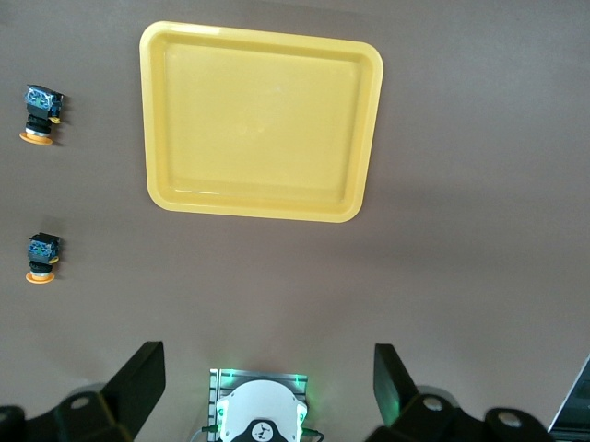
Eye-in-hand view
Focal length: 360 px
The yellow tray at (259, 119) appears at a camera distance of 539 millimetres.
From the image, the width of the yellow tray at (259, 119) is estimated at 331 millimetres.
